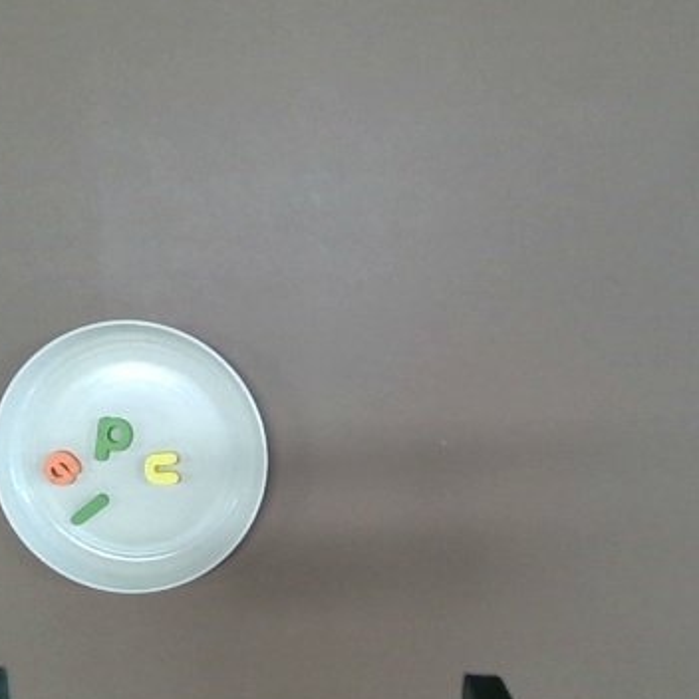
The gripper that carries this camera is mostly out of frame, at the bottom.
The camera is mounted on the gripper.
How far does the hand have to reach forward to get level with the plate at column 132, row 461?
About 407 mm, forward only.

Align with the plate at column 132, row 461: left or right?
Left, as far as I can tell.

